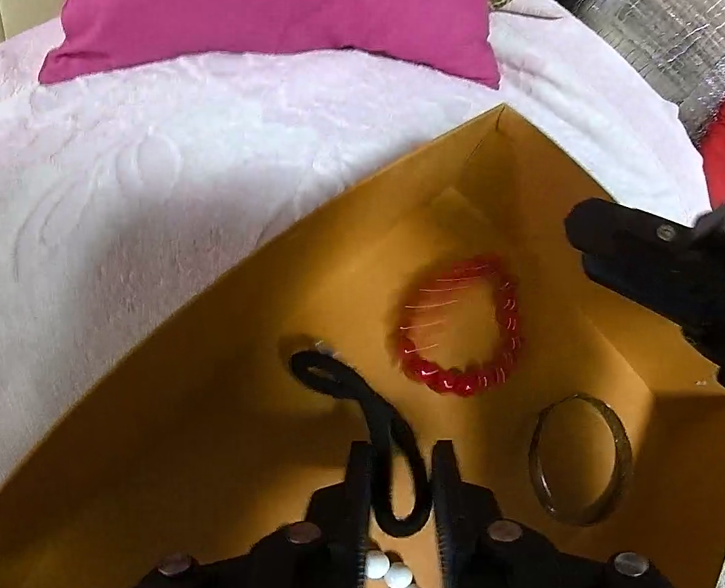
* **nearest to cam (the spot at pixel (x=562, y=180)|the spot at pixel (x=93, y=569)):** The spot at pixel (x=93, y=569)
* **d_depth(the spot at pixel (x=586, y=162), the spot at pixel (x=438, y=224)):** 15 cm
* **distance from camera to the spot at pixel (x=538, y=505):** 14 cm
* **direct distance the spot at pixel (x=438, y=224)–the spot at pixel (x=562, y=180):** 6 cm
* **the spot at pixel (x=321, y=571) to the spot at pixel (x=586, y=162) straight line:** 41 cm
